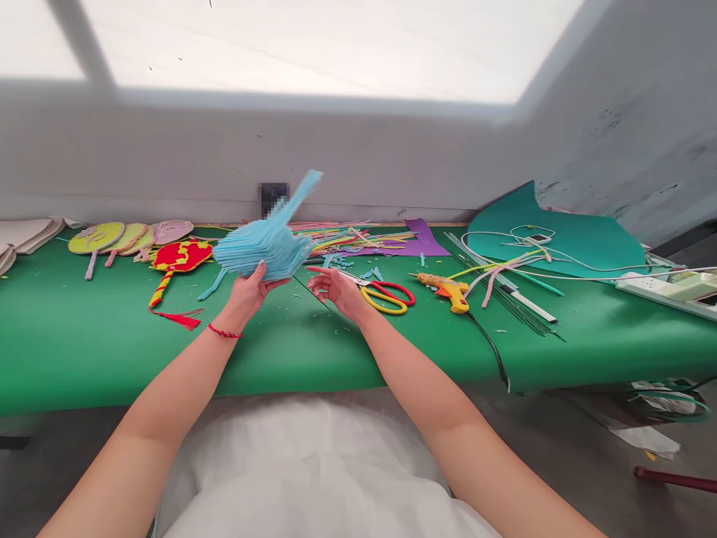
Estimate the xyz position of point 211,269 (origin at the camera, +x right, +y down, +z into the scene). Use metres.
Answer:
(-0.339, 0.002, 0.483)

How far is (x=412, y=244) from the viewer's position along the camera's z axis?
0.75 m

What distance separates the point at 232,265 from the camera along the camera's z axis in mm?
336

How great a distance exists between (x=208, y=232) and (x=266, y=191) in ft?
0.75

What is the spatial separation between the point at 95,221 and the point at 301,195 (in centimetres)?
65.9

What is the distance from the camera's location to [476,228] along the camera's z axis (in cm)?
91.5

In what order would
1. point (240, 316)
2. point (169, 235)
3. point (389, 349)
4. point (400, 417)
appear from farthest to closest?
1. point (169, 235)
2. point (400, 417)
3. point (389, 349)
4. point (240, 316)

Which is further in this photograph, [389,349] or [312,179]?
[312,179]

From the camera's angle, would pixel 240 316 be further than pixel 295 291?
No

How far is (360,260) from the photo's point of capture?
0.63 metres

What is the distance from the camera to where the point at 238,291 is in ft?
1.07

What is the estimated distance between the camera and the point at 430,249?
74.0 centimetres

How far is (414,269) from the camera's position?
642 millimetres

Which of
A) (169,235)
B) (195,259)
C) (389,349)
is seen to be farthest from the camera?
(169,235)

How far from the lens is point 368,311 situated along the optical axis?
39.2cm

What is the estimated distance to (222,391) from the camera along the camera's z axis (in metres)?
0.36

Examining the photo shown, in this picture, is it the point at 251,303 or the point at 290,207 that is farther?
the point at 290,207

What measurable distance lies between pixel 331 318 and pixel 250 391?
21.8 cm

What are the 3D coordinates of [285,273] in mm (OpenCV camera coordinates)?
(-119, 9, 370)

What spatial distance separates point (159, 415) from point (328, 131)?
0.80 meters

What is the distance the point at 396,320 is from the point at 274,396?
0.28 meters

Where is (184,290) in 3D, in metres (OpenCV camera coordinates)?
(-0.360, 0.061, 0.415)

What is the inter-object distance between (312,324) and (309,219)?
1.545ft
